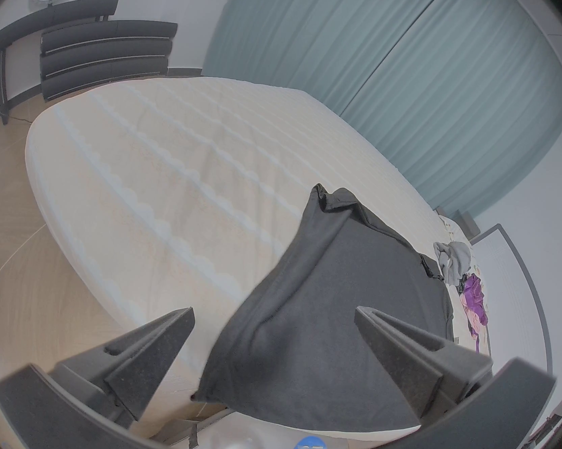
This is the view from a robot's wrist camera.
Compute the depth of the point at [402, 101] in camera coordinates. Answer: Approx. 42 inches.
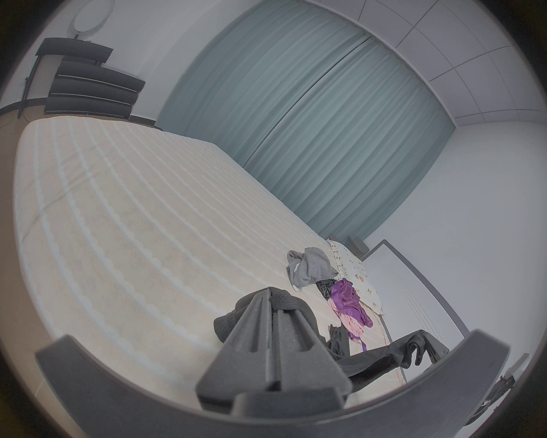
Compute the depth of the point at [355, 161] in camera coordinates. Answer: Approx. 56 inches.
